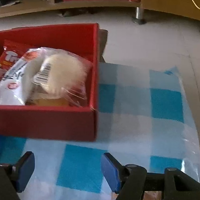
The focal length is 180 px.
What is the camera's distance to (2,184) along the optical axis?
66 mm

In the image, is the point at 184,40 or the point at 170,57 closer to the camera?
the point at 170,57

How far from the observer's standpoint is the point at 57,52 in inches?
9.18

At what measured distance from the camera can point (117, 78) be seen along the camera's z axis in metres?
0.303

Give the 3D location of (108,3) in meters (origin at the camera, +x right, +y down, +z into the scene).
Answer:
(0.052, -0.435, 0.755)

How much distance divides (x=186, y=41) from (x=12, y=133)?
857mm

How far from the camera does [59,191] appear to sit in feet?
0.641

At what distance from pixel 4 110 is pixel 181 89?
0.269 metres

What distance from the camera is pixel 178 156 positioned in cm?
22.2

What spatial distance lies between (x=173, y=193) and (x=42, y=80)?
0.181 meters

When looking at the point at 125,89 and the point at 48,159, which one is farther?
the point at 125,89

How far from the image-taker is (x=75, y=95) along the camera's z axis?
0.218 metres

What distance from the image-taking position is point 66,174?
0.681 feet

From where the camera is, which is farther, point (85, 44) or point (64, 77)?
point (85, 44)

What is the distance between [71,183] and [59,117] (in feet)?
0.270

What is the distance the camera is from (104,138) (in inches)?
9.32

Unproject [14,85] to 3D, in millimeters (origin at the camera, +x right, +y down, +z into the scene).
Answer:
(-111, -20, 223)
